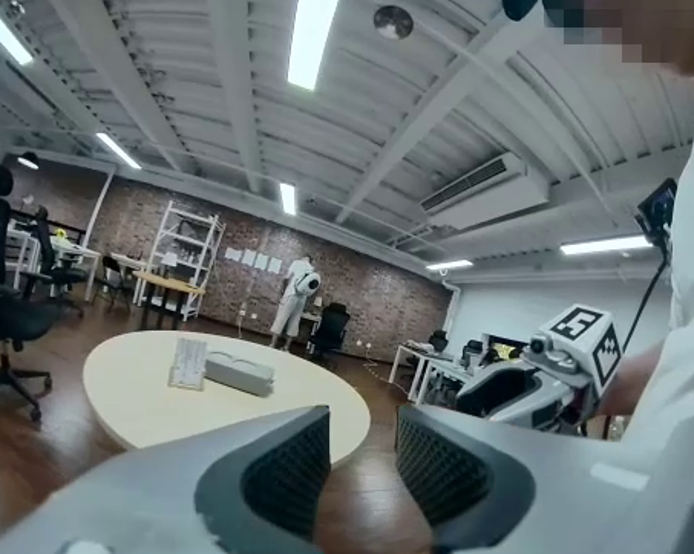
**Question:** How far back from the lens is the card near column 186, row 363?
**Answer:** 1.8ft

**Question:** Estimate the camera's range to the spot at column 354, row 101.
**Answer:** 6.4ft

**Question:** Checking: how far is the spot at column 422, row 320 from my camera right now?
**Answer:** 17.5ft

